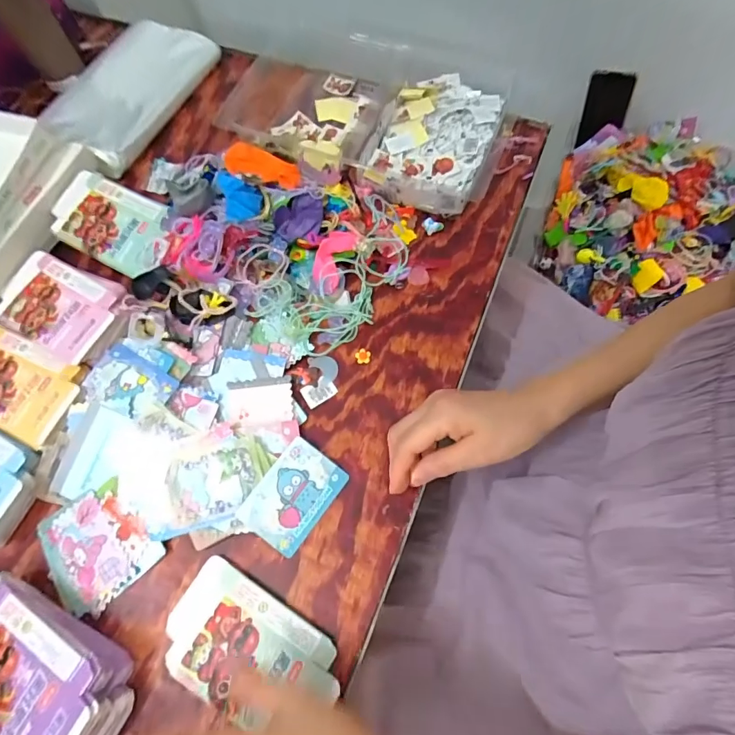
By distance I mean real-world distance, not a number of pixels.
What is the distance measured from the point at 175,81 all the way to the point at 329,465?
58.4cm

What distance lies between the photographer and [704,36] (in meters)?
0.727

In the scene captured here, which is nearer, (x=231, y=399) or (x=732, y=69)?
(x=231, y=399)

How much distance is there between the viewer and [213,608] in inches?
14.82

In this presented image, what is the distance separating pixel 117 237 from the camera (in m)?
0.503

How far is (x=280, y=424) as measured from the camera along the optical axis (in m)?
0.434

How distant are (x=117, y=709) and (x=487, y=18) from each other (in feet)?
3.033

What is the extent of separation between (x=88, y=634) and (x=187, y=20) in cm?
115.1

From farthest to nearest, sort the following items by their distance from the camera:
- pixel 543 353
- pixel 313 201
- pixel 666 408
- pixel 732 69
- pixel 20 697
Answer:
pixel 732 69, pixel 543 353, pixel 313 201, pixel 20 697, pixel 666 408

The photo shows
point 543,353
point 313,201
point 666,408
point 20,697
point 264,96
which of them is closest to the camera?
point 666,408

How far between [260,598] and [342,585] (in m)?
0.069

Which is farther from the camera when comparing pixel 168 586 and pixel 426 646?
pixel 426 646

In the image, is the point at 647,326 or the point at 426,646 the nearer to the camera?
the point at 647,326

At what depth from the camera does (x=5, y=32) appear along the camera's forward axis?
555mm

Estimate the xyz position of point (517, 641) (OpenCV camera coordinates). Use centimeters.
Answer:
(13.7, 24.9, 41.1)

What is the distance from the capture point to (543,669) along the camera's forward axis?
0.383 m

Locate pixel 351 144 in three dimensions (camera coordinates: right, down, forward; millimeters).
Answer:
(-20, -275, 558)

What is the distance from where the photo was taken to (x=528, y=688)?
401 millimetres

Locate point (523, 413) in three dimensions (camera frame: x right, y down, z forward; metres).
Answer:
(0.118, 0.035, 0.342)

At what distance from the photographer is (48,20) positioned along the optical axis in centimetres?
56.1

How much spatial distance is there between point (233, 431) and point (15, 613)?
0.212 metres

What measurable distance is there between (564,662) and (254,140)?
60.7 cm

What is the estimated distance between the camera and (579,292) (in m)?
0.708
